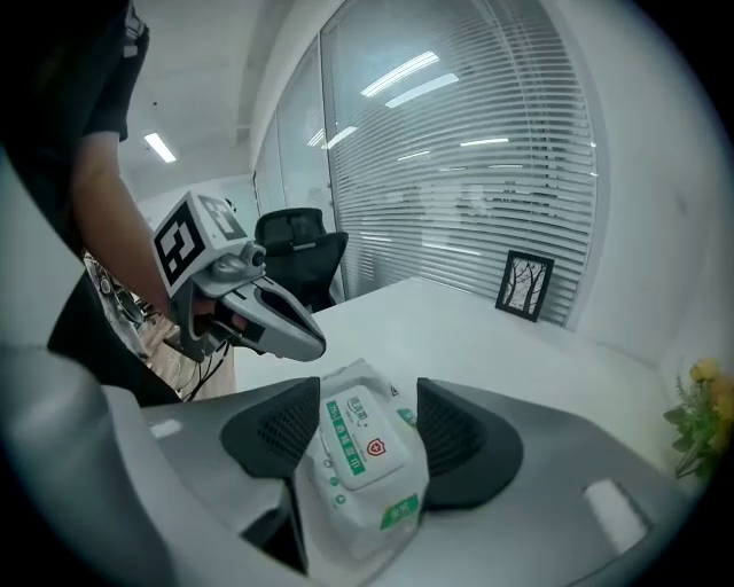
Compared with the point at x=327, y=294, is the lid at x=364, y=440 closer to the camera? Yep.
How far does the camera sit from the point at x=305, y=137 in cm? From the viewpoint of this photo, the point at x=305, y=137 is 99.4 cm away.
Quick one: depth of the point at x=429, y=296 in cm? The depth at the point at x=429, y=296 is 52.4 cm.
What distance separates the lid at x=364, y=440 from the point at x=216, y=292 in cm? Between the lid at x=364, y=440 and the point at x=216, y=292, the distance is 19.2 cm.
